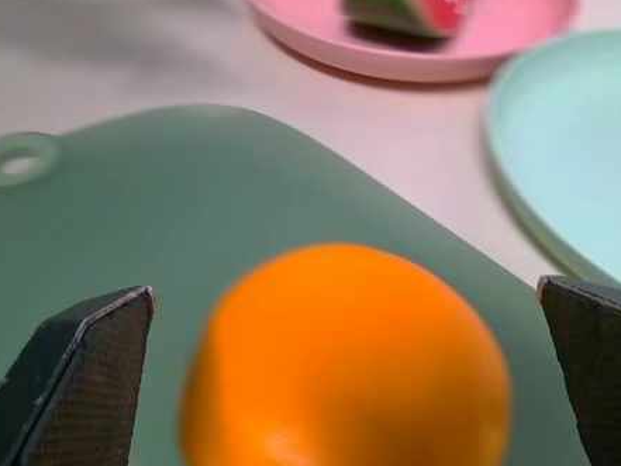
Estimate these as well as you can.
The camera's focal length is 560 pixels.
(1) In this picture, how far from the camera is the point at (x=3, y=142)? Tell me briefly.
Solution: It's 9.3 inches away.
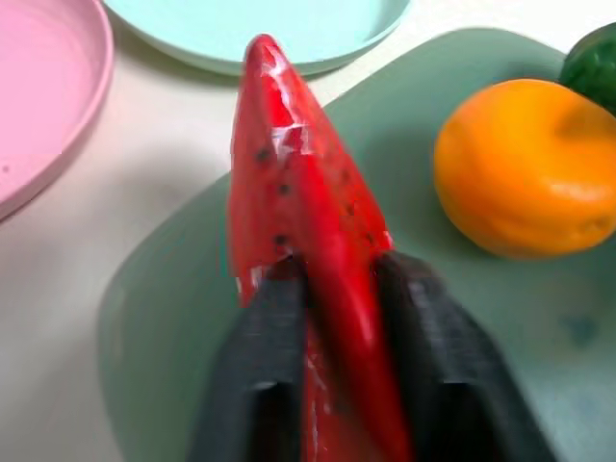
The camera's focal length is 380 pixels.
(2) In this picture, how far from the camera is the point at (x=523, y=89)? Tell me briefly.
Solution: It's 5.6 inches away.
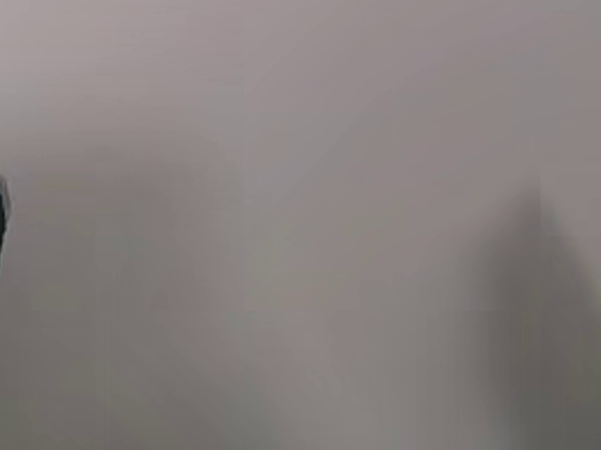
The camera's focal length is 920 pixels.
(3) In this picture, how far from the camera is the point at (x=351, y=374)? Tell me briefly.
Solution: It's 4.5 inches away.
